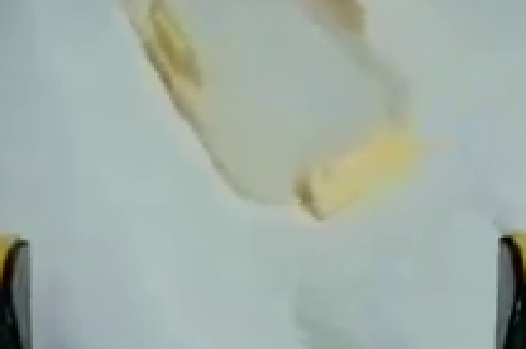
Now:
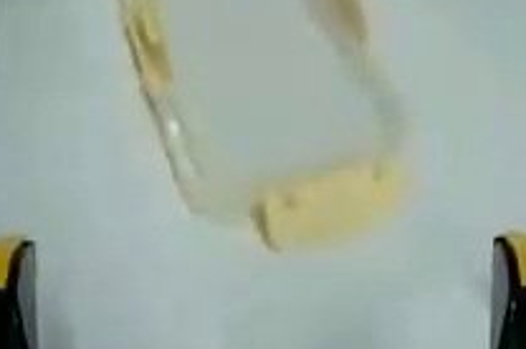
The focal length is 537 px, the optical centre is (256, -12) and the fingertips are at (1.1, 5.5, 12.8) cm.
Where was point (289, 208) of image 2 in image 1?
[327, 182]
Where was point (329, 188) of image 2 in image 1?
[357, 162]
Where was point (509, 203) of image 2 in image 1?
[515, 158]
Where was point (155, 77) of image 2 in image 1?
[186, 84]
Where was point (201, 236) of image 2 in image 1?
[249, 216]
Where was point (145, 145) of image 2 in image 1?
[184, 144]
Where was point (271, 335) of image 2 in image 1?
[331, 294]
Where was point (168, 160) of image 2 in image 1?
[208, 155]
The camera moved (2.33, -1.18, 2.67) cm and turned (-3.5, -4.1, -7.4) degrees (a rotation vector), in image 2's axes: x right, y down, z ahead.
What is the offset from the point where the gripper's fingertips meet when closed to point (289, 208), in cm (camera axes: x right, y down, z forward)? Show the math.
Match in image 1: (327, 182)
Lens distortion: large, but it mostly cancels out here
With the camera's turn undone = (327, 182) rotated by (3.5, 4.1, 7.4) degrees = (341, 157)
Parallax in x = 341 - 289 = 52 px
Pixels from centre = 341 - 256 = 85 px
Depth = (focal length * move right - pixels from centre * move ahead) / parallax = (537 * 2.33 - 85 * 2.67) / 52 = (1251.21 - 226.95) / 52 = 1024.26 / 52 = 19.7 cm
Right of the camera ~ 1.3 cm
Down from the camera ~ 8.5 cm
Offset = (right, down, depth) - fingertips = (1.3, 8.5, 19.7) - (1.1, 5.5, 12.8) = (0.2, 3.0, 6.9) cm
Would closing now pinch that exact spot? no
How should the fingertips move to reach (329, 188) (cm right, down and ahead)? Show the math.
Match in image 1: (357, 162)
Lens distortion: large, but it mostly cancels out here
With the camera's turn undone = (357, 162) rotated by (3.5, 4.1, 7.4) degrees = (374, 143)
Parallax in x = 374 - 329 = 45 px
Pixels from centre = 374 - 256 = 118 px
Depth = (focal length * move right - pixels from centre * move ahead) / parallax = (537 * 2.33 - 118 * 2.67) / 45 = (1251.21 - 315.06) / 45 = 936.15 / 45 = 20.8 cm
Right of the camera ~ 3.0 cm
Down from the camera ~ 8.2 cm
Offset = (right, down, depth) - fingertips = (3.0, 8.2, 20.8) - (1.1, 5.5, 12.8) = (1.9, 2.7, 8.0) cm
Would closing now pinch that exact spot? no
